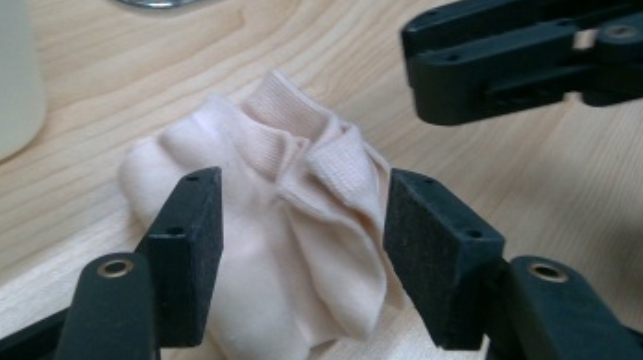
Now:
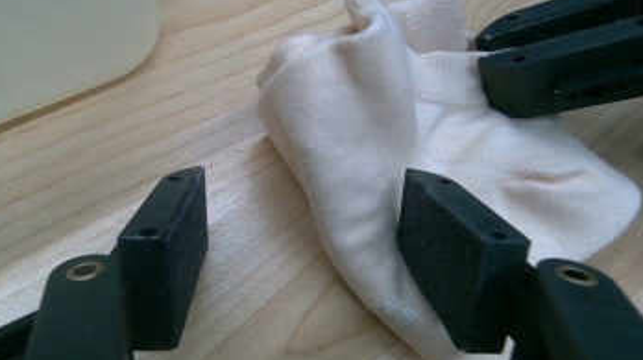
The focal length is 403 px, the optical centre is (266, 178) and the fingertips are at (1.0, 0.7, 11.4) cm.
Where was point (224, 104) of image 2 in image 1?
[109, 174]
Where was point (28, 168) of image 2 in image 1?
out of view
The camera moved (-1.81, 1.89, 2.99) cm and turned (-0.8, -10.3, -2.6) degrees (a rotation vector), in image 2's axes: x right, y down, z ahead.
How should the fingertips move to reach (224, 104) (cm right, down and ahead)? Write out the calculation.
Same point in image 1: (109, 174)
Lens distortion: small
With the camera's turn undone = (109, 174) rotated by (0.8, 10.3, 2.6) degrees = (188, 164)
Disparity in y = 164 - 104 = 60 px
Pixels from centre = 164 - 178 = -14 px
Depth = (focal length * move down - pixels from centre * move ahead) / disparity = (403 * 1.89 - (-14) * 2.99) / 60 = (761.67 - (-41.86)) / 60 = 803.53 / 60 = 13.4 cm
Right of the camera = (x - centre x) * depth / focal length = (224 - 266) * 13.4 / 403 = -1.4 cm
Down from the camera = (y - centre y) * depth / focal length = (104 - 178) * 13.4 / 403 = -2.5 cm
Offset = (right, down, depth) - fingertips = (-1.4, -2.5, 13.4) - (1.0, 0.7, 11.4) = (-2.4, -3.2, 2.0) cm
Between the fingers? no
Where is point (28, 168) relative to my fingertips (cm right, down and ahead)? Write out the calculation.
Same point in image 1: out of view, so can't triangulate
Depth by eye ≈ 11.4 cm
Right of the camera = (x - centre x) * depth / focal length = (28 - 266) * 11.4 / 403 = -6.7 cm
Down from the camera = (y - centre y) * depth / focal length = (168 - 178) * 11.4 / 403 = -0.3 cm
Offset = (right, down, depth) - fingertips = (-6.7, -0.3, 11.4) - (1.0, 0.7, 11.4) = (-7.7, -1.0, 0.0) cm
Between the fingers? no
